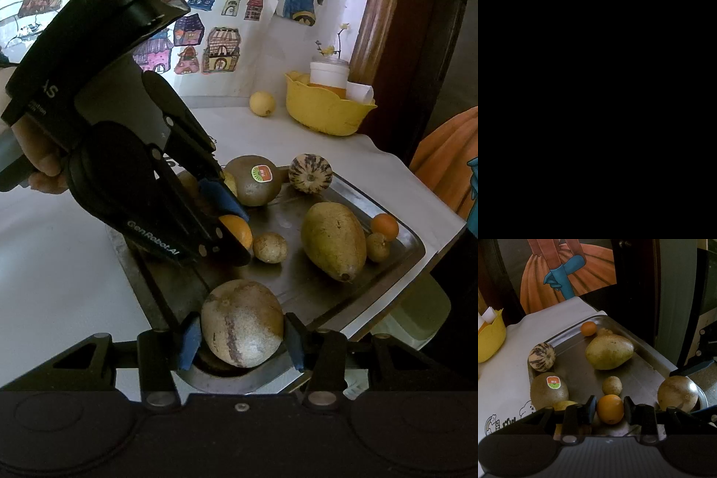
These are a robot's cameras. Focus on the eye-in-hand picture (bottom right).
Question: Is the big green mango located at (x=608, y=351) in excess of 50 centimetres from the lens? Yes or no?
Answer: no

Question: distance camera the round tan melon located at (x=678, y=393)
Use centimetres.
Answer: 12.1 centimetres, roughly.

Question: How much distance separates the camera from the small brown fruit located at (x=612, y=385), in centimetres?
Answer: 17.6 centimetres or so.

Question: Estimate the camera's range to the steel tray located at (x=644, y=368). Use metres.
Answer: Depth: 0.207 metres.

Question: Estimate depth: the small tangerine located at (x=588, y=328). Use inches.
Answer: I'd estimate 10.9 inches.

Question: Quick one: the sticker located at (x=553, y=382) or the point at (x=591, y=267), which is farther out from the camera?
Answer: Looks like the point at (x=591, y=267).

